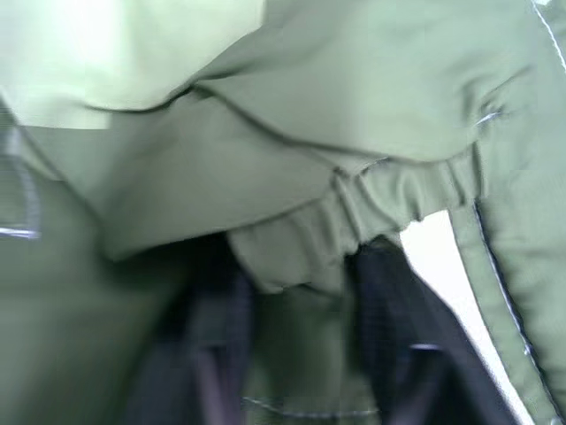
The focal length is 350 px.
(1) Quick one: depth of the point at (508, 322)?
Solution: Close to 9 centimetres.
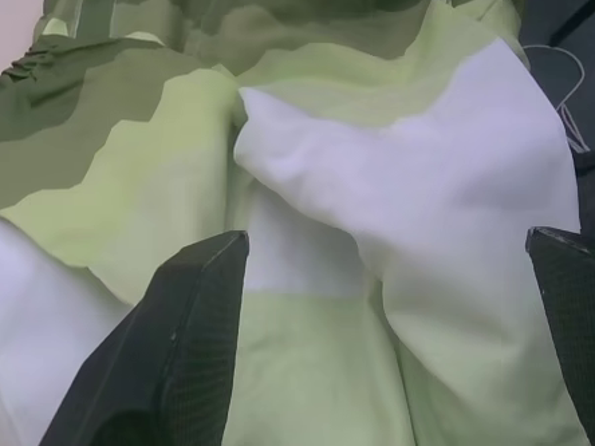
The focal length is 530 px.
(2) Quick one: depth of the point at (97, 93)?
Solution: Close to 27 centimetres.
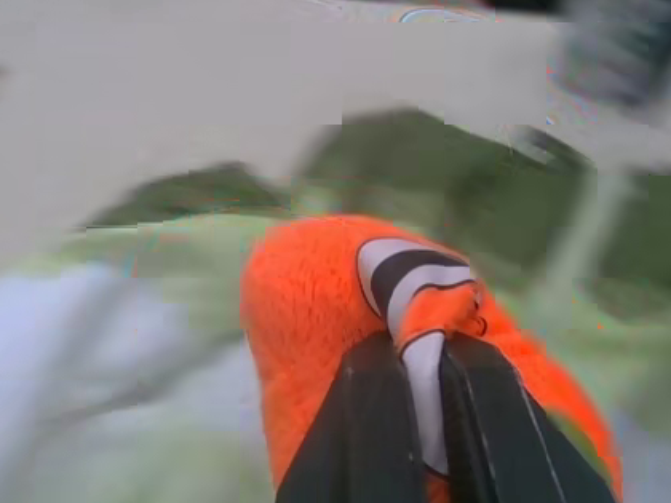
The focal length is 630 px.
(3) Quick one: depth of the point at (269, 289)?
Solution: Close to 12 centimetres.
